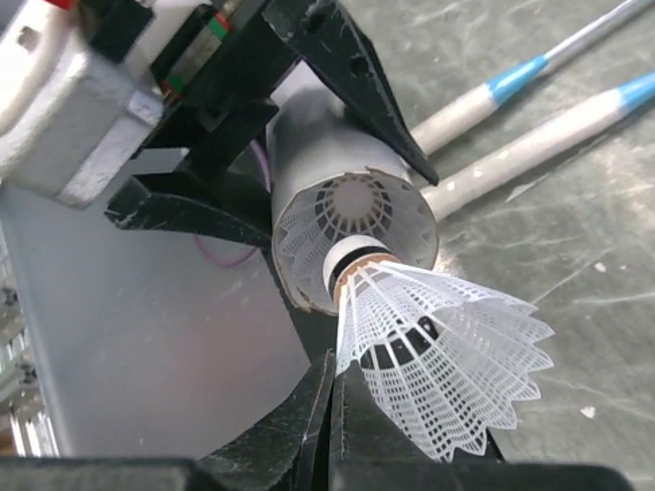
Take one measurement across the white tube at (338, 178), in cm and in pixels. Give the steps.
Real span ≈ 5.5 cm
Edge pixels: (272, 211), (393, 152)
Span in pixels = sqrt((393 - 272)^2 + (211 - 152)^2) = 135 px
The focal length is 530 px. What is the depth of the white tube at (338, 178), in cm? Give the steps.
Distance = focal length * real span / span in pixels = 530 * 5.5 / 135 = 21.6 cm
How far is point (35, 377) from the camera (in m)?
0.692
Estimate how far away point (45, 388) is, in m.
0.685
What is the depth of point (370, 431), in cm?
9.1
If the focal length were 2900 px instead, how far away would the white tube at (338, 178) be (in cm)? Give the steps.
Distance = focal length * real span / span in pixels = 2900 * 5.5 / 135 = 118.1 cm
